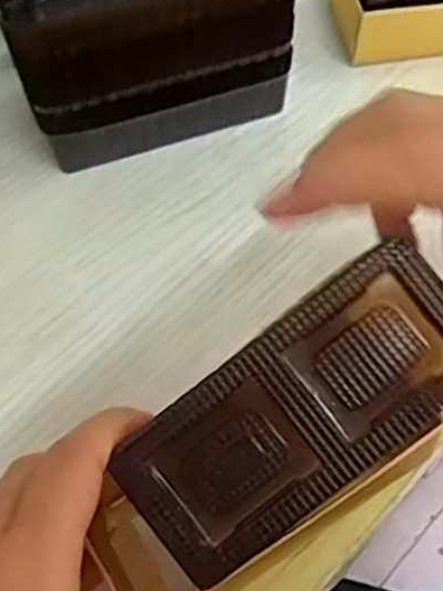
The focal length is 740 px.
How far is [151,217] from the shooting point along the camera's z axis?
0.330m

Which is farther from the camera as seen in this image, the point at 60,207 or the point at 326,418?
the point at 60,207

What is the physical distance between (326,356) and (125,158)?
0.536 feet

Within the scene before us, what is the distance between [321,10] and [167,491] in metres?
0.282

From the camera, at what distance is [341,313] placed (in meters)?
0.219

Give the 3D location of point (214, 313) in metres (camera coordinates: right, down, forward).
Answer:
(-0.003, 0.008, 0.302)

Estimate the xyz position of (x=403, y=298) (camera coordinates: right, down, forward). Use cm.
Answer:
(5.3, 0.1, 21.6)

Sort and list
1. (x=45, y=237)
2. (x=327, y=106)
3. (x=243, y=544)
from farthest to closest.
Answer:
1. (x=327, y=106)
2. (x=45, y=237)
3. (x=243, y=544)

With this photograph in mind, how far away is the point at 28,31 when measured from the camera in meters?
0.285

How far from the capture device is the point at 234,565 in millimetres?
211

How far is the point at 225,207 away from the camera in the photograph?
33.2cm

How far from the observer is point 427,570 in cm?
92.0

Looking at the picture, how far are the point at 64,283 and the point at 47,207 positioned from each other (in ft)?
0.129

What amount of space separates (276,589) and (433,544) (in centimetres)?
78.0

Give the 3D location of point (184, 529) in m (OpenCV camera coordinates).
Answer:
(-0.011, 0.068, 0.212)

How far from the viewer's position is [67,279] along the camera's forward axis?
31.5cm

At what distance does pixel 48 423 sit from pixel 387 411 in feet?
0.424

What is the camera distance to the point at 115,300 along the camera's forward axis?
0.311 meters

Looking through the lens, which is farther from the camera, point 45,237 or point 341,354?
point 45,237

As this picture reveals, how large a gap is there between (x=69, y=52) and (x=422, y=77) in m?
0.170

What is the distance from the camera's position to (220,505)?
0.710 feet

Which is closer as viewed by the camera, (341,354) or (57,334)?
(341,354)

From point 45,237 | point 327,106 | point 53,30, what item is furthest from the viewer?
point 327,106
